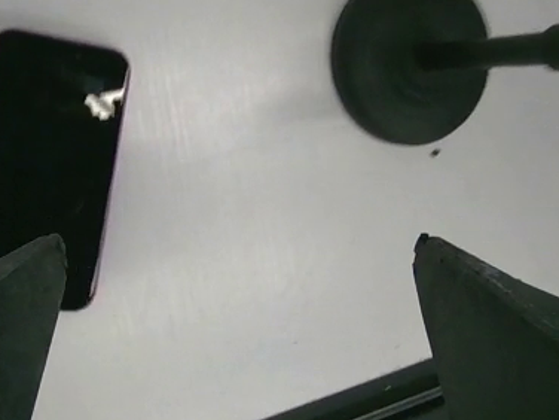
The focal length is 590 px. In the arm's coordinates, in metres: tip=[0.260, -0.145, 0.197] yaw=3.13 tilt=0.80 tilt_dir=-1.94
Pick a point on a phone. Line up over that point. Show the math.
Phone: at (55, 96)
Where the gripper would land: (129, 165)
Error right in the image ≈ -0.037 m
Error up in the image ≈ 0.038 m
Image right, in the arm's axes = (cos(yaw), sin(yaw)) = (cos(3.13), sin(3.13)) = (-1.000, 0.012)
Image up, in the arm's axes = (-sin(yaw), cos(yaw)) = (-0.012, -1.000)
Move = error right × image right + error up × image up = -0.037 × (-1.000, 0.012) + 0.038 × (-0.012, -1.000) = (0.037, -0.038) m
New position = tip + move = (0.260, -0.145) + (0.037, -0.038) = (0.297, -0.183) m
Distance to move = √(0.037² + (-0.038)²) = 0.053 m
Lined up before the move (within 0.02 m)? 0.053 ≥ 0.02, so no
